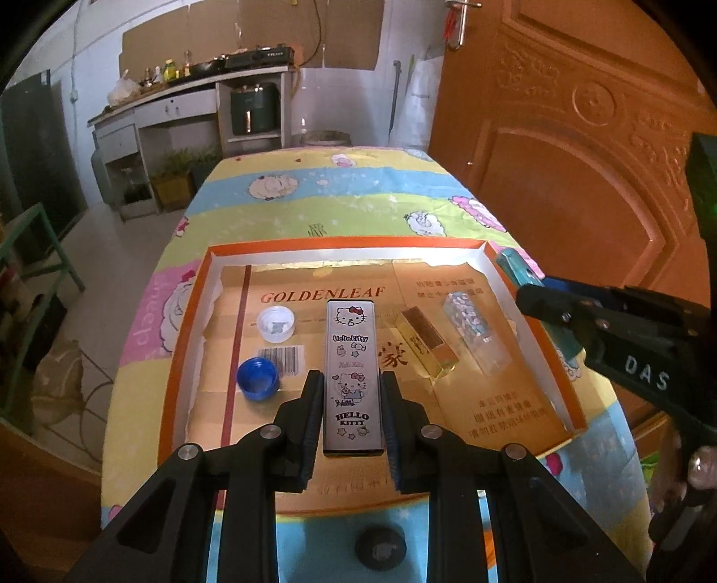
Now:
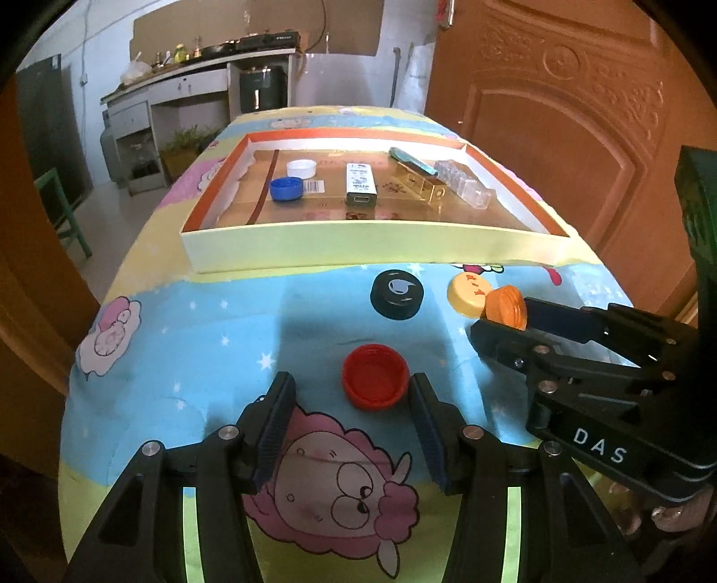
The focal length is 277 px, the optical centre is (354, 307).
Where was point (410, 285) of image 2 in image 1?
[393, 547]
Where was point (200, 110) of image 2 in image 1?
[191, 131]
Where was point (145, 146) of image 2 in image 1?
[136, 169]
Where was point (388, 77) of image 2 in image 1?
[388, 93]
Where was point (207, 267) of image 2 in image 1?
hidden
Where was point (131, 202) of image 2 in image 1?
[124, 227]
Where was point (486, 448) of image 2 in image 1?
on the gripper
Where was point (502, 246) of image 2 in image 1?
hidden
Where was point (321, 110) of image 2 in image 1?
[312, 156]
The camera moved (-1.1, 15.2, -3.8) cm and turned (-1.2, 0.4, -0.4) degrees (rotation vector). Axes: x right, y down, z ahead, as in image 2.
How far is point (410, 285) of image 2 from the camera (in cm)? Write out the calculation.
Same point in image 1: (393, 547)
Lens distortion: too large to triangulate
Estimated depth ≈ 15.7 cm
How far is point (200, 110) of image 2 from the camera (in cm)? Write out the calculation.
Same point in image 1: (191, 131)
Lens distortion: too large to triangulate
Estimated depth ≈ 123.6 cm
